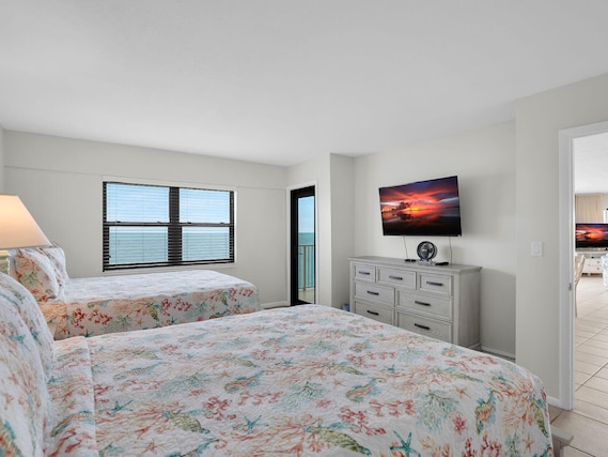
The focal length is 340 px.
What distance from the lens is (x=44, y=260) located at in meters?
2.67

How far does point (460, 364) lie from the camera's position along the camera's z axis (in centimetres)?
140

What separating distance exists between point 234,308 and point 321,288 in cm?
203

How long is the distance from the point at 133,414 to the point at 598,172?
7673 millimetres

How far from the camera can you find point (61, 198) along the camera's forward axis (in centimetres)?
396

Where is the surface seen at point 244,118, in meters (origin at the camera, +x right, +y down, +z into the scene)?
(-0.58, -1.07, 3.30)

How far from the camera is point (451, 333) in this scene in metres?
3.39

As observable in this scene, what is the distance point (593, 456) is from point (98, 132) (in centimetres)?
494

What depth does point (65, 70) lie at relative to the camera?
91.2 inches

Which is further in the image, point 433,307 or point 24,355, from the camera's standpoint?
point 433,307

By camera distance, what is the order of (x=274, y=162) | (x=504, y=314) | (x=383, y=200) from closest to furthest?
(x=504, y=314) < (x=383, y=200) < (x=274, y=162)

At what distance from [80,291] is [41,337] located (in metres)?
1.83

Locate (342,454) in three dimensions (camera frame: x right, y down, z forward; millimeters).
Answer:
(97, 569, 856)

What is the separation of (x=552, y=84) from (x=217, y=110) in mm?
2689

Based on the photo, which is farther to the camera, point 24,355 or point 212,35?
point 212,35

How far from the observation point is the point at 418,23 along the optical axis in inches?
71.0

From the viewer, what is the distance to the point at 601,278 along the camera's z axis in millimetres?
8310

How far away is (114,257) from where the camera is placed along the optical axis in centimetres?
439

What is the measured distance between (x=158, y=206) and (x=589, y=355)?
531 cm

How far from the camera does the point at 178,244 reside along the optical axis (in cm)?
485

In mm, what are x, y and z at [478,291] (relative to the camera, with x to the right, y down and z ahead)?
(1836, 665, 3579)

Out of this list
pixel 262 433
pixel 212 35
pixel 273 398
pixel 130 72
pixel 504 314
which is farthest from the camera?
pixel 504 314
